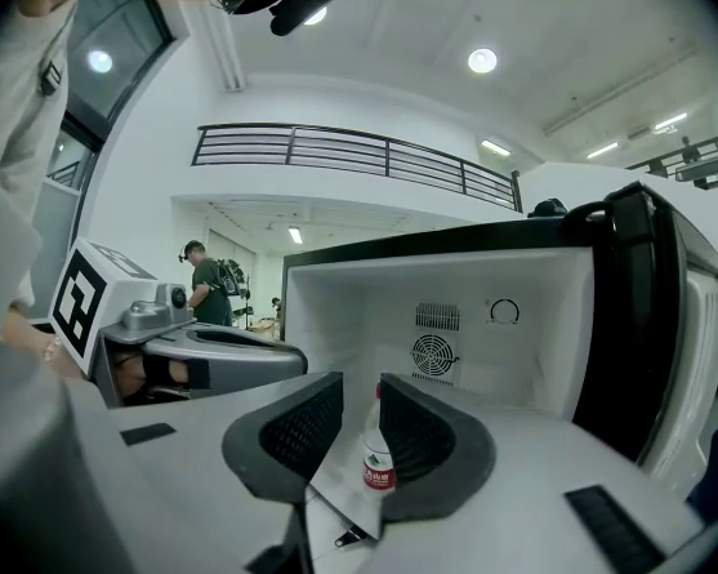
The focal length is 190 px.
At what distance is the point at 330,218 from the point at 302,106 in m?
2.11

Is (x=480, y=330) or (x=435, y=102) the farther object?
(x=435, y=102)

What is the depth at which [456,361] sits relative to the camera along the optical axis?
0.31 meters

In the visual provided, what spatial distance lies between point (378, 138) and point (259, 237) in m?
4.21

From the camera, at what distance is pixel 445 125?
304.9 cm

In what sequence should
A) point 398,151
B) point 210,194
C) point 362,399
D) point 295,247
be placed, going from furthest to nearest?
1. point 295,247
2. point 398,151
3. point 210,194
4. point 362,399

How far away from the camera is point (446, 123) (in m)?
3.06

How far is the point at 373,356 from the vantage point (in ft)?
1.46

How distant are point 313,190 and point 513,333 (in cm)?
262.7

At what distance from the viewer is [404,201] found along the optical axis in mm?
2587

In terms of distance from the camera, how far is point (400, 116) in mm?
2838

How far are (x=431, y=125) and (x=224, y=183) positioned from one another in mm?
3726

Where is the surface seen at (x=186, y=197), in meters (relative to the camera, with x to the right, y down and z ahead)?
(-2.498, -1.257, 2.127)

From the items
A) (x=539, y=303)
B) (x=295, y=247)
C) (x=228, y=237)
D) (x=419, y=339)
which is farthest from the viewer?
(x=295, y=247)

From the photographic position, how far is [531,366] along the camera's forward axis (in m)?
0.23

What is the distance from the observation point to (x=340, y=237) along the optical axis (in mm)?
5376

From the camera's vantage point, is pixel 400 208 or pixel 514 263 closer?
pixel 514 263

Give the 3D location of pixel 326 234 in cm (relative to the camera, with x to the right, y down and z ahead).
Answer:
(-86.5, -141.5, 509.2)

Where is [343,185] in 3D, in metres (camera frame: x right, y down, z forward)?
(-0.209, -1.360, 2.424)

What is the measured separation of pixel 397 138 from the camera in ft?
9.24

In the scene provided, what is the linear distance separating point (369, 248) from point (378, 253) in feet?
0.04

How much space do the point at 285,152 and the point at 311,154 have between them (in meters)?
0.39

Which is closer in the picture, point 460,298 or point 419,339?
point 460,298
